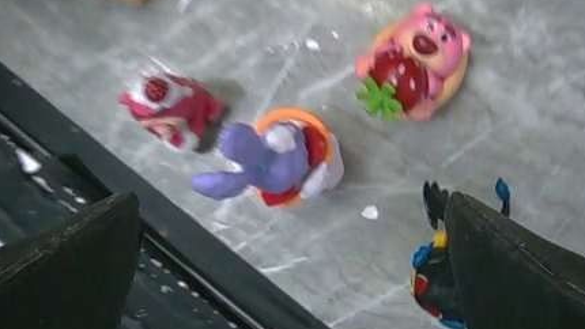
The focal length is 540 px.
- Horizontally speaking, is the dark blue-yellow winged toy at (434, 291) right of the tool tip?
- yes
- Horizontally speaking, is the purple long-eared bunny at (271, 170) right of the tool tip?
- no
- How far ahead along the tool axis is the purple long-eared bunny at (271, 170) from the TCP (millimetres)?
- I'd say 68 mm.
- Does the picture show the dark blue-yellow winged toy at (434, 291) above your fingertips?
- No.
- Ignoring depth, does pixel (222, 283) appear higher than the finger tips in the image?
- No.
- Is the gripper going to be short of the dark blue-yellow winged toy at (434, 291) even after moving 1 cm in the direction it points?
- yes
